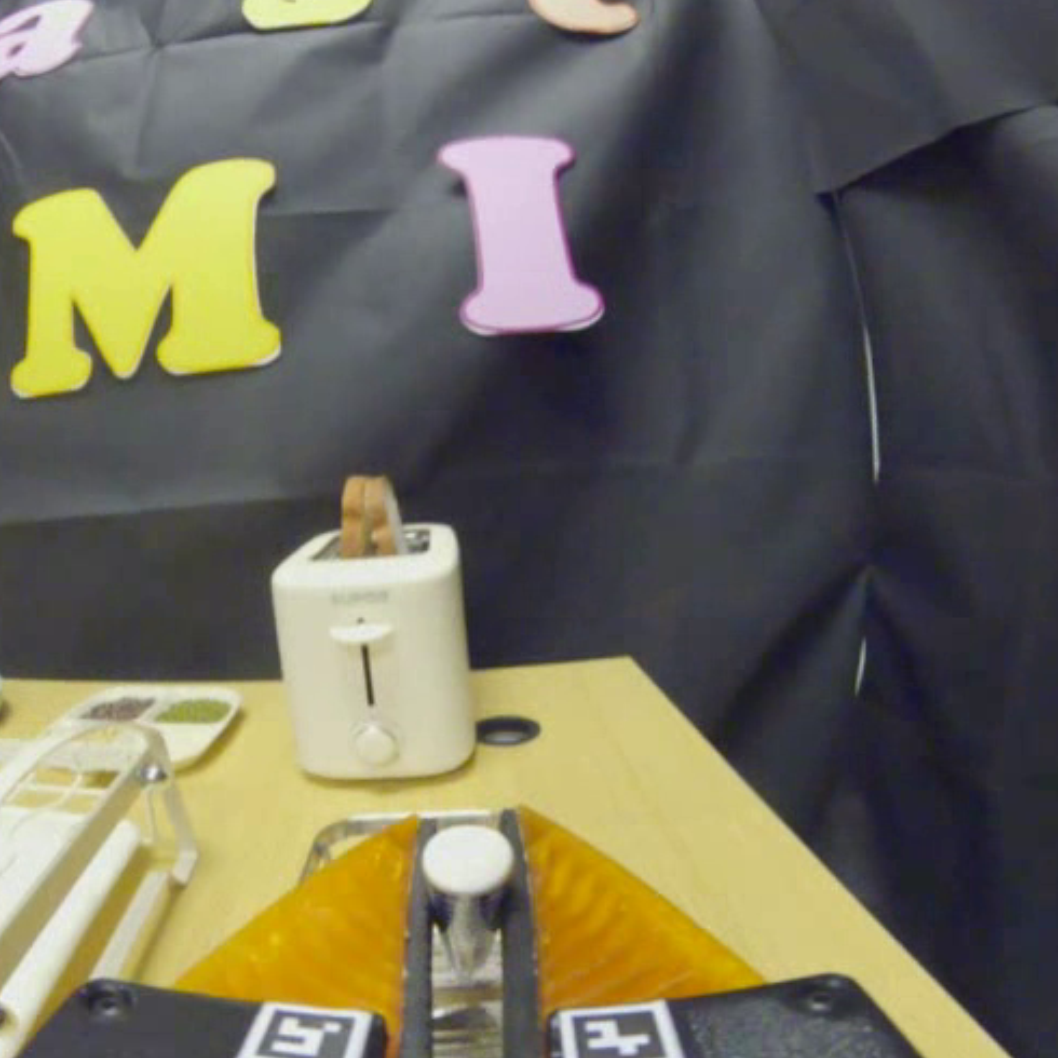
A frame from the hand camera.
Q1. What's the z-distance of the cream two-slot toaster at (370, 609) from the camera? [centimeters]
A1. 42.5 centimeters

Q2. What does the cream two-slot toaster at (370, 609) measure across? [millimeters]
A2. 120 millimeters

